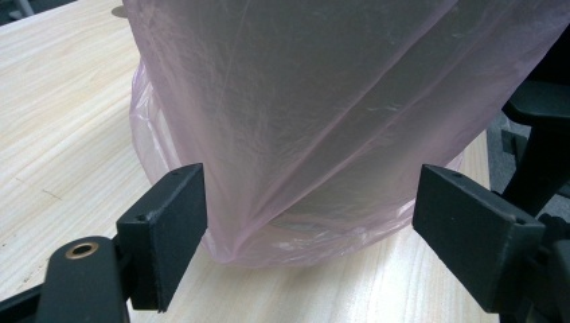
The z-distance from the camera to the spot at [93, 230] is 20.6 centimetres.
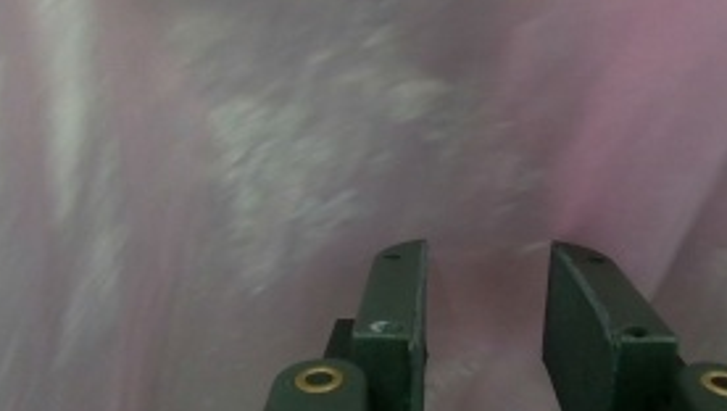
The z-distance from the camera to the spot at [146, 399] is 16.9 centimetres.
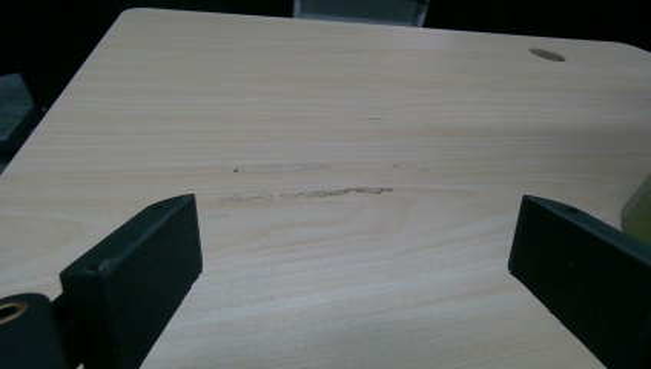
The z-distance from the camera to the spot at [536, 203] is 8.8 centimetres.
